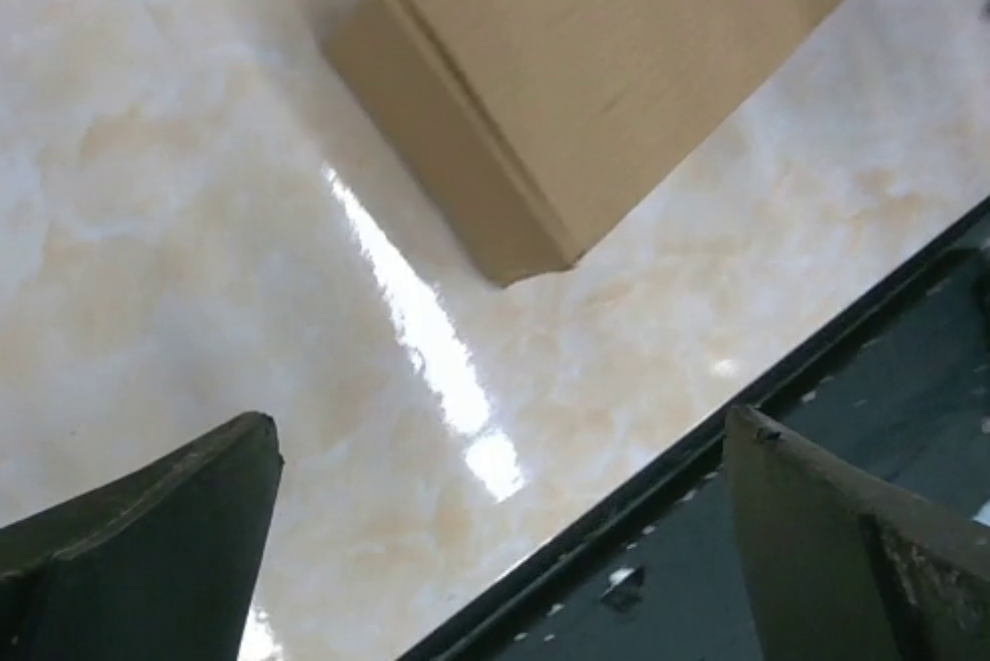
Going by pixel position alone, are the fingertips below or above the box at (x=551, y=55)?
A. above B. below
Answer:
B
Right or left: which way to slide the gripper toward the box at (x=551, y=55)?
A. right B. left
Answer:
A
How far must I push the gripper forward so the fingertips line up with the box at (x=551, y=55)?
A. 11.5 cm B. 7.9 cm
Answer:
A
